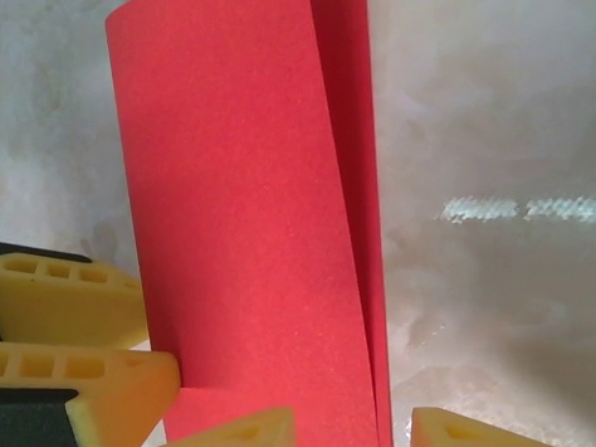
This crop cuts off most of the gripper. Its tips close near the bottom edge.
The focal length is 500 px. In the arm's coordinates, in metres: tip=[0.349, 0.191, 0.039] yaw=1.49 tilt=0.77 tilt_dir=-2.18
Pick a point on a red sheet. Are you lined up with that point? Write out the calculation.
Red sheet: at (238, 200)
Where the gripper would land if lowered straight down: (435, 384)
Gap right in the picture ≈ -0.053 m
Gap up in the picture ≈ 0.043 m
Picture right, in the arm's axes = (cos(yaw), sin(yaw)) = (cos(1.49), sin(1.49)) = (0.081, 0.997)
Picture up, in the arm's axes = (-sin(yaw), cos(yaw)) = (-0.997, 0.081)
Move = gap right × picture right + gap up × picture up = -0.053 × (0.081, 0.997) + 0.043 × (-0.997, 0.081) = (-0.047, -0.049) m
Goal = tip + move = (0.349, 0.191) + (-0.047, -0.049) = (0.302, 0.142) m
Distance to move = √((-0.047)² + (-0.049)²) = 0.068 m
Lined up (within 0.02 m)? 0.068 ≥ 0.02, so no
